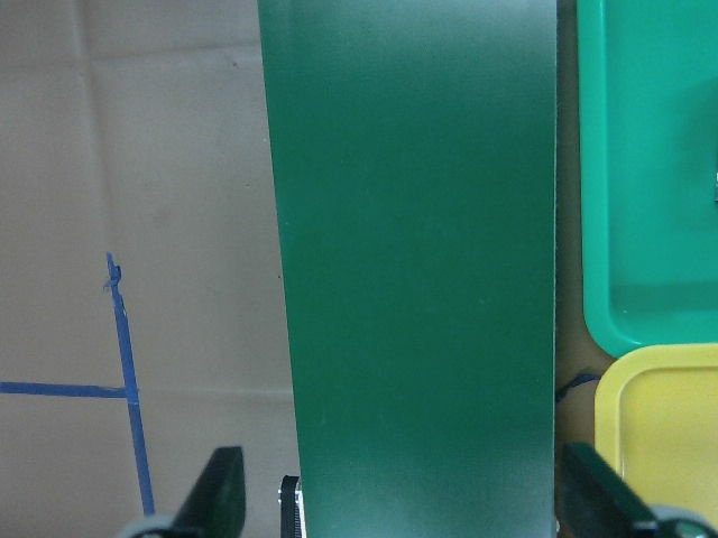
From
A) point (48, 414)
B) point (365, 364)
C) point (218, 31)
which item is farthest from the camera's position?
point (48, 414)

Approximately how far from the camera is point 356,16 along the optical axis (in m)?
0.261

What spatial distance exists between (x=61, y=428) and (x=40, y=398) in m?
0.030

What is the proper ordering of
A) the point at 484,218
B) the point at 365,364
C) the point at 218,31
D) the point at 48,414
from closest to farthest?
the point at 484,218 < the point at 365,364 < the point at 218,31 < the point at 48,414

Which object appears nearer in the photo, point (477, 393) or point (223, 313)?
point (477, 393)

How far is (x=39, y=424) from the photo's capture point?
431mm

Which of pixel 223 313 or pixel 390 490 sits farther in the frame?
pixel 223 313

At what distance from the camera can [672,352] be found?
0.304 metres

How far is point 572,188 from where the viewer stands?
0.325 metres

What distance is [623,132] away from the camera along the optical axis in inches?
12.31

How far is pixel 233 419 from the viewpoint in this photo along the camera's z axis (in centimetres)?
39.9

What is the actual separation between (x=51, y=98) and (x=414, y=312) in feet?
1.013

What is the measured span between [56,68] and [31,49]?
0.024 meters

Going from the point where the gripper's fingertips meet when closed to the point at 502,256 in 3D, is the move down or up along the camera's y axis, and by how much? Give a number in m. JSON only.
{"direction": "up", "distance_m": 0.065}

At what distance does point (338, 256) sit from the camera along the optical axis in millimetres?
286

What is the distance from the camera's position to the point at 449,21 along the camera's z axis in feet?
0.835

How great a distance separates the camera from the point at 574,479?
136 mm

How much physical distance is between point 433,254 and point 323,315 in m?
0.071

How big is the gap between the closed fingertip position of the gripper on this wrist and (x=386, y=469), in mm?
159

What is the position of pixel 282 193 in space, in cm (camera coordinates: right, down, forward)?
(-4.6, -4.0, 28.5)

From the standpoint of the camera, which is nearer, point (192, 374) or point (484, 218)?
point (484, 218)

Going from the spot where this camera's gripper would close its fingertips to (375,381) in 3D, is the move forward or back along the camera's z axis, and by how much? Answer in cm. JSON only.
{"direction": "forward", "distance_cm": 13.8}

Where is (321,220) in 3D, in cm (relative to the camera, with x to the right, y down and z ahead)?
(-2.4, -2.5, 28.4)

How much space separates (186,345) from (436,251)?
0.724 feet

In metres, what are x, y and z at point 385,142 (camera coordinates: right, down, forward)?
(0.010, -0.064, 0.271)

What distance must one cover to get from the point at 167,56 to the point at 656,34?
1.017 ft

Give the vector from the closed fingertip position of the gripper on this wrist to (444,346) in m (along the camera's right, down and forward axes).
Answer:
(0.033, -0.015, 0.127)
